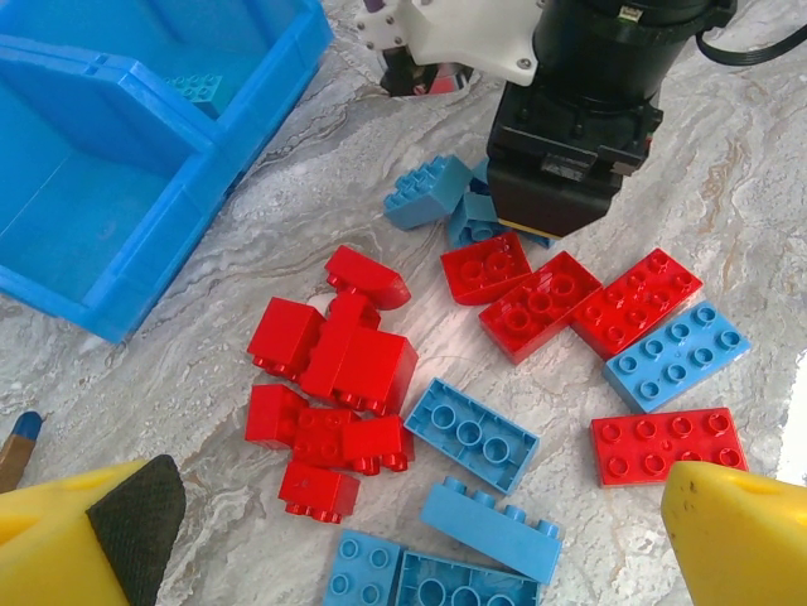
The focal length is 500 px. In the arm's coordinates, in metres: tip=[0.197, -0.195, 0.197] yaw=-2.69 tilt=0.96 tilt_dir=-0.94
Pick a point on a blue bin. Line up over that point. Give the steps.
Blue bin: pixel (151, 215)
Spot straight below the gripper: (501, 534)
Error right in the picture: about -0.213 m
Error up in the picture: about 0.196 m
Picture right, in the arm's axes = (cos(yaw), sin(yaw)) = (cos(-2.69), sin(-2.69)) = (-0.900, -0.436)
Picture up, in the arm's axes = (-sin(yaw), cos(yaw)) = (0.436, -0.900)
Move = error right * picture right + error up * picture up = -0.213 * (-0.900, -0.436) + 0.196 * (0.436, -0.900) = (0.277, -0.084) m
New position = tip + move = (0.197, -0.195) + (0.277, -0.084) = (0.474, -0.279) m
Length of the move = sqrt(0.277^2 + (-0.084)^2) = 0.289 m
Already lined up (within 0.02 m)? 0.289 >= 0.02, so no
